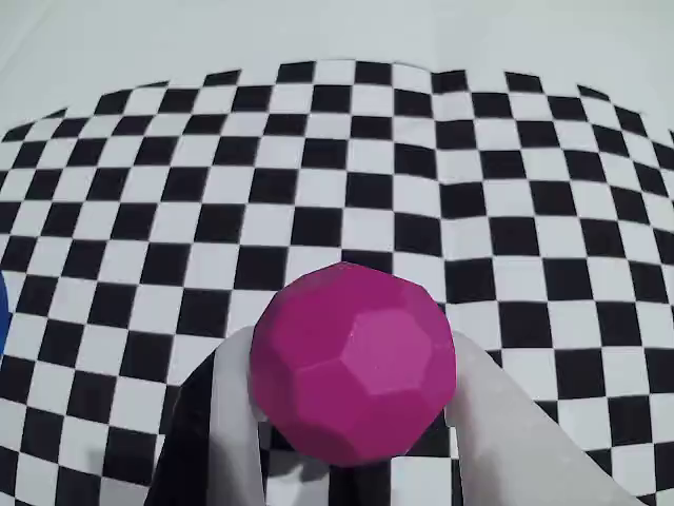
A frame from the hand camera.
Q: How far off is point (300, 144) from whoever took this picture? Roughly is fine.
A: Its depth is about 26 cm.
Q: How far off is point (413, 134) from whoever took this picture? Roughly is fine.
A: Its depth is about 26 cm.
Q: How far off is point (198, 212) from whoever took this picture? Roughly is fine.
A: Its depth is about 23 cm.
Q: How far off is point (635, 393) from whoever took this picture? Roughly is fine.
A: Its depth is about 19 cm.
